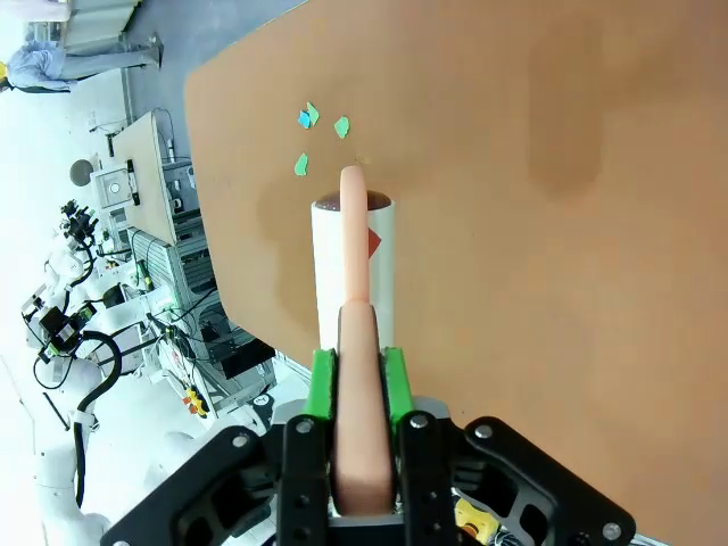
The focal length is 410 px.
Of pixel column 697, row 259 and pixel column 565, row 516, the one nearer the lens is pixel column 565, row 516.
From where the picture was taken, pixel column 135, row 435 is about 119.7 inches away.
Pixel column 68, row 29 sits 115.7 inches from the camera.
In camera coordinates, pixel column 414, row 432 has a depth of 4.3 inches.
